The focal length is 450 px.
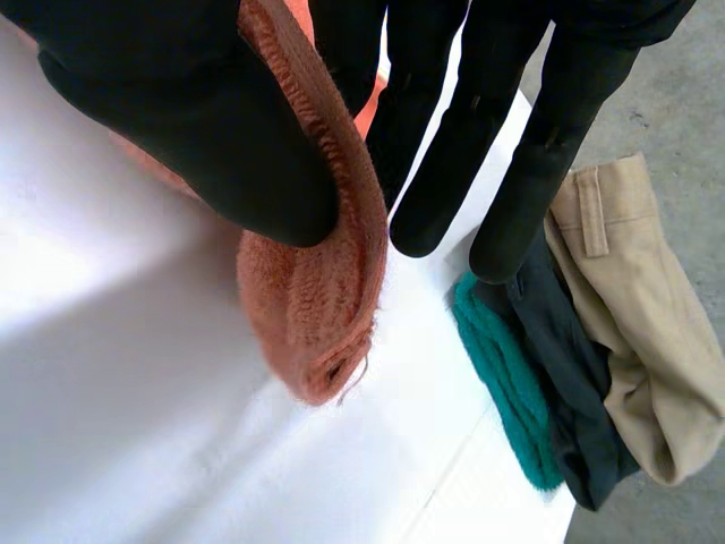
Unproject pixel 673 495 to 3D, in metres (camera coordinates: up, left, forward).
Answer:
(-0.416, -0.576, 0.809)

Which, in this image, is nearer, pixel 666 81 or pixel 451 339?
pixel 451 339

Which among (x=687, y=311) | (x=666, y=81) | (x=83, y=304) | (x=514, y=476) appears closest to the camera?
(x=83, y=304)

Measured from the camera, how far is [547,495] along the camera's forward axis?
0.366 m

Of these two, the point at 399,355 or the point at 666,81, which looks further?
the point at 666,81

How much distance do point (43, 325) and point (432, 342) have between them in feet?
0.831

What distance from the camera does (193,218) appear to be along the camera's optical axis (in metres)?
0.268

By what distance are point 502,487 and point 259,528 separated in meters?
0.195

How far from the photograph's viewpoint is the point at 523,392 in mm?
348

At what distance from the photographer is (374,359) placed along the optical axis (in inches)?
12.34

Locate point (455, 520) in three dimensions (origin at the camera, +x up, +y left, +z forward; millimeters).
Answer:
(-178, -69, 313)

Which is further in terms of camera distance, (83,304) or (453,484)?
(453,484)

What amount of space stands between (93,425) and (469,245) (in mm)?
332

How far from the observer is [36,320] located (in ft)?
0.695

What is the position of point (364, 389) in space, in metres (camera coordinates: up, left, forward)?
(-0.082, -0.004, 0.302)

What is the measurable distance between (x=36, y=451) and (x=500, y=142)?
0.533m

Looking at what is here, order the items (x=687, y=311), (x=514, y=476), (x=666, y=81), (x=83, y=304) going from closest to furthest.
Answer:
(x=83, y=304) < (x=687, y=311) < (x=514, y=476) < (x=666, y=81)

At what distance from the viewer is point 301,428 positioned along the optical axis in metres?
0.270

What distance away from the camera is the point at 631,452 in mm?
313

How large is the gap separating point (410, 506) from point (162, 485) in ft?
0.528

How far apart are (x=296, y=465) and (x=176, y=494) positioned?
68mm

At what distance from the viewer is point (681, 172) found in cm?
59.4

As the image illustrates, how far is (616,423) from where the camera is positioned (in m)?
0.312
